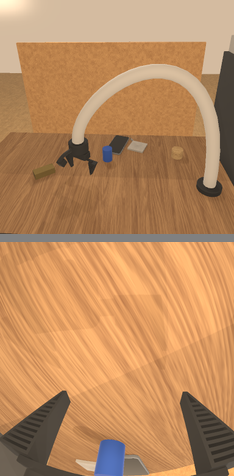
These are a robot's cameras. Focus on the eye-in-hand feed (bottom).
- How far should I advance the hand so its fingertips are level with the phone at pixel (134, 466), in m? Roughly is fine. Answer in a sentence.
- The along-axis distance from the fingertips to the phone at pixel (134, 466) works out to 0.02 meters.
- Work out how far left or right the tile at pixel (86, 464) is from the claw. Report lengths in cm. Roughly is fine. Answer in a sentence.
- The lateral move that lines the hand up with the tile at pixel (86, 464) is 11 centimeters to the left.
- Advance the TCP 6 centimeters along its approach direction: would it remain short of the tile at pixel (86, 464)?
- nope
